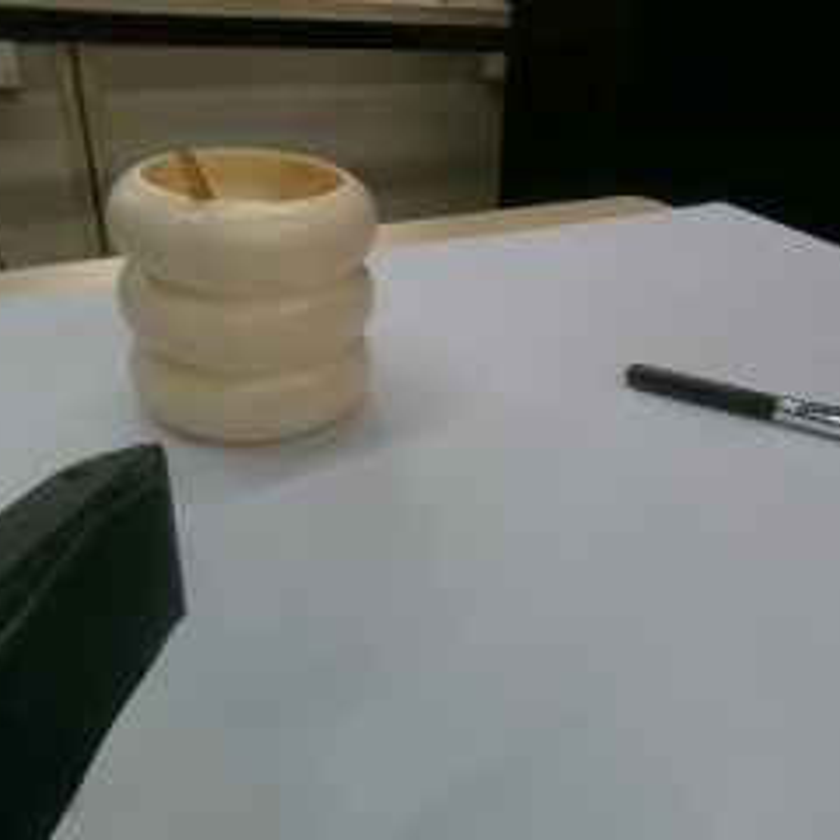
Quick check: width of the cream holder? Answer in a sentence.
The physical width of the cream holder comes out to 9.6 centimetres.
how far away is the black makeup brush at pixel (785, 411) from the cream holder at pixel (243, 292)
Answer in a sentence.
A string stretched from the cream holder to the black makeup brush would measure 25.6 centimetres.
